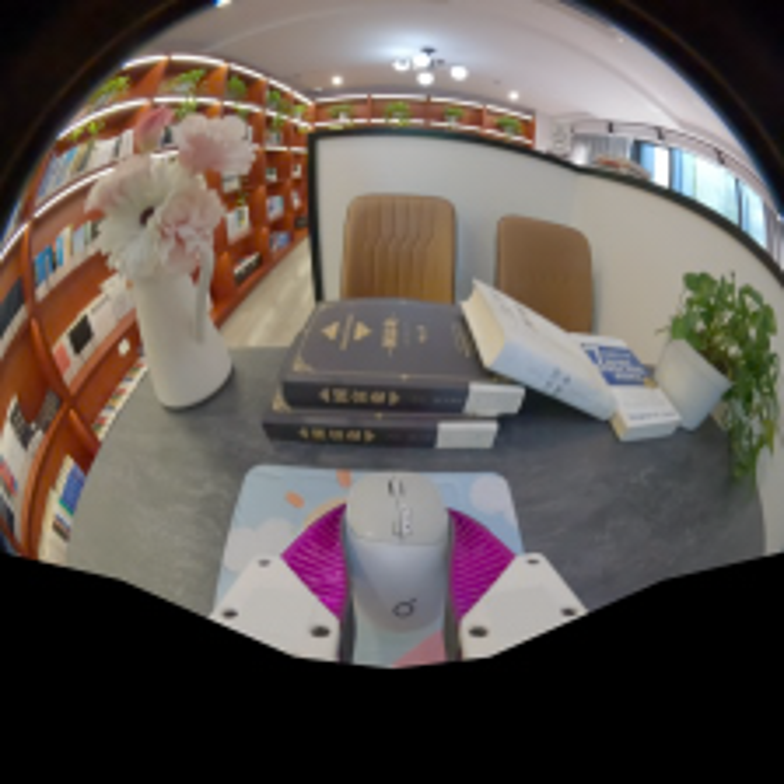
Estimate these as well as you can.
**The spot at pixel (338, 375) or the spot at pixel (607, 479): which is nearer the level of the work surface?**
It's the spot at pixel (607, 479).

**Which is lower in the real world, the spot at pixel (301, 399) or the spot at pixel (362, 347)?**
The spot at pixel (301, 399) is lower.

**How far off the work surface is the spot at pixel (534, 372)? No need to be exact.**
It's 8 centimeters up.

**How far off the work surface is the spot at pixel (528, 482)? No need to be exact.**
Its height is 0 centimeters.

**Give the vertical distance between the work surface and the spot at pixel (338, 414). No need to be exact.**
It's 3 centimeters up.

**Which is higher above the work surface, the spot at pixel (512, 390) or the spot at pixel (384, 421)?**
The spot at pixel (512, 390) is higher.

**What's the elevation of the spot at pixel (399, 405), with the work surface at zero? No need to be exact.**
Its height is 4 centimeters.

